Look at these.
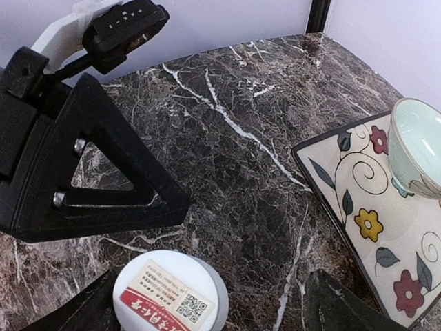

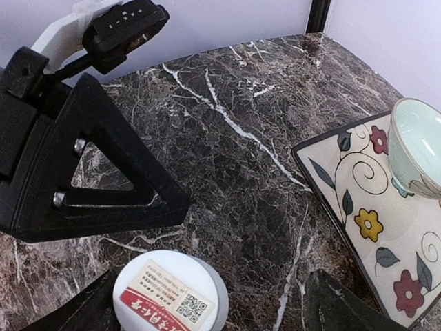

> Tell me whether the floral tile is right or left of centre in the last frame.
right
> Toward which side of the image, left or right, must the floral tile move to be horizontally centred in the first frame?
left
